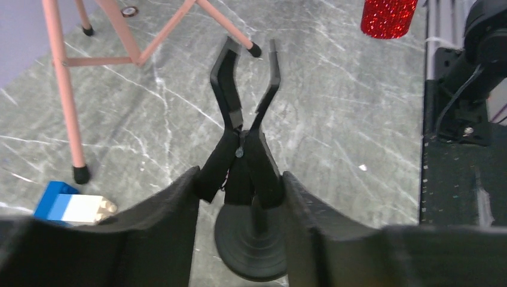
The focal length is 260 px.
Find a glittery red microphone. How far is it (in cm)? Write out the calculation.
Position in the image: (388, 14)
Edge pixels: (362, 19), (411, 19)
Apparent size = 411 - 362 = 49 px
True size ≈ 3.8 cm
Distance from the camera = focal length * true size / apparent size = 260 * 3.8 / 49 = 20.2 cm
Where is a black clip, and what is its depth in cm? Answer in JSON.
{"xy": [241, 156], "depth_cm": 12.8}
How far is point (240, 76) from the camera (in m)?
0.45
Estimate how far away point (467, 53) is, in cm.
32.9
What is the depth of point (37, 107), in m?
0.44
